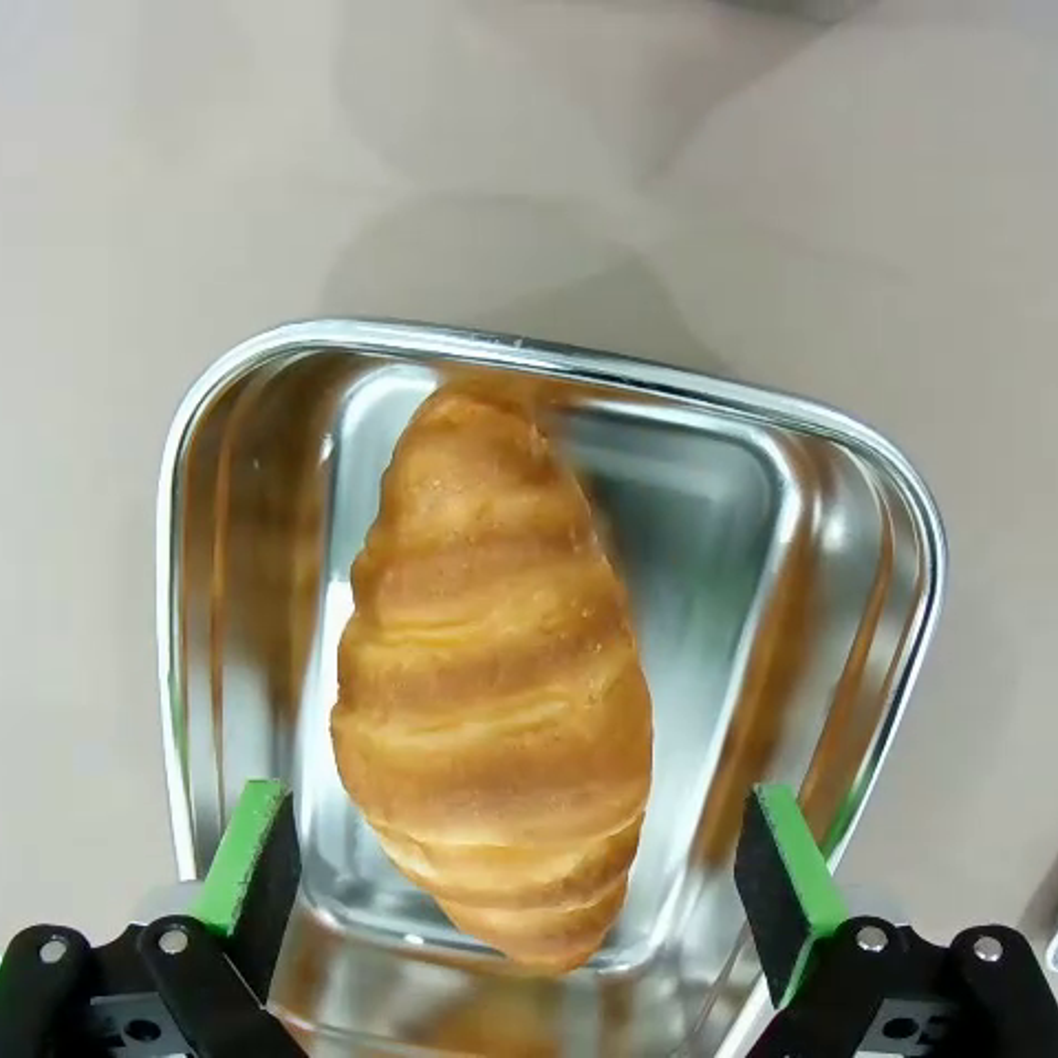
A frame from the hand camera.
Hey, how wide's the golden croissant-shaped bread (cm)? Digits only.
6.2
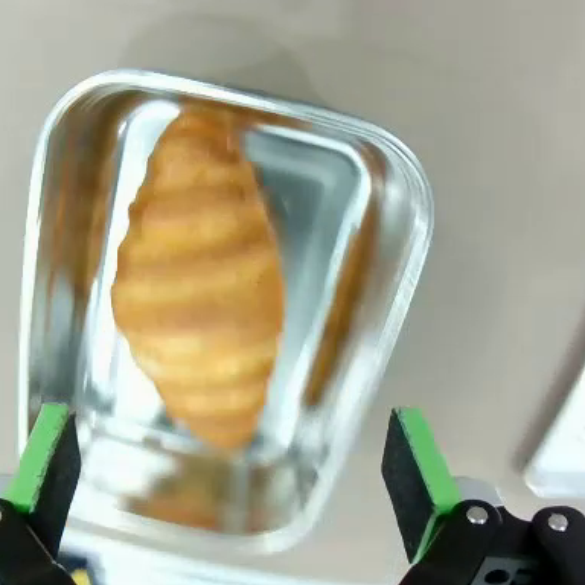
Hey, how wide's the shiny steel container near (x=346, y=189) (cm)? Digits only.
13.1
